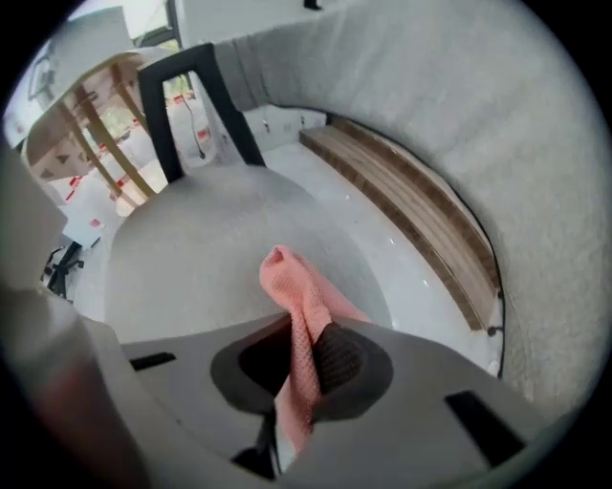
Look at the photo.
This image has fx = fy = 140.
### Depth estimate for pixel column 245, row 137, please. I need it in m.
0.208 metres

### Depth estimate for the pink cloth at column 290, row 286, please. I need it in m.
0.109 metres

### Depth estimate for pixel column 412, row 275, please. I need it in m.
0.616 metres

### Depth estimate for pixel column 297, row 263, please. I need it in m.
0.113 metres

### Depth estimate for pixel column 326, row 138, please. I need it in m.
0.911 metres

